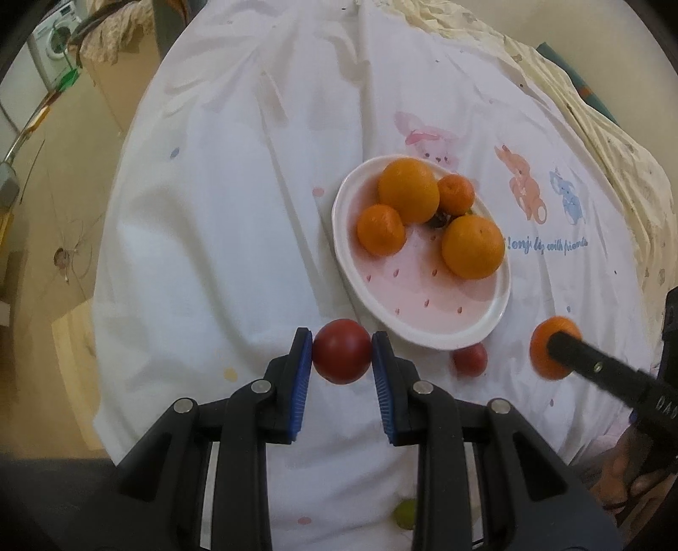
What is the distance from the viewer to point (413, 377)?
88 millimetres

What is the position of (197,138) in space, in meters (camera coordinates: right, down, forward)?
(-0.122, -0.113, 0.176)

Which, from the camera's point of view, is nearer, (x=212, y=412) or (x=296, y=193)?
(x=212, y=412)

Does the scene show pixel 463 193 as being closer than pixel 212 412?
No

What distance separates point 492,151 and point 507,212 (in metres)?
0.111

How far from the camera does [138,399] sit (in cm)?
12.4

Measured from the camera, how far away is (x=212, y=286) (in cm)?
16.3

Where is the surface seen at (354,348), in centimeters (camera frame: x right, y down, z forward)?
(0.6, 3.4, 11.5)

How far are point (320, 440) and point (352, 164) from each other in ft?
0.795

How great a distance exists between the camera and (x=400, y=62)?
1.084ft

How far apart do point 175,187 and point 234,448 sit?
0.604ft

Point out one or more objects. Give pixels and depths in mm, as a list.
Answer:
- pink-and-white plate (424, 335): 194 mm
- red tomato (342, 351): 115 mm

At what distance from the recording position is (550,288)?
0.270 m

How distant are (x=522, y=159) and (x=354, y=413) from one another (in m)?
0.448

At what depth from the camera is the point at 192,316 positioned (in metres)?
0.154

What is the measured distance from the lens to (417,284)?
0.765 ft

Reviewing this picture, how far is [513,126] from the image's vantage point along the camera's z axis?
0.361 m

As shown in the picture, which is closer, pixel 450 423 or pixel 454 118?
pixel 450 423
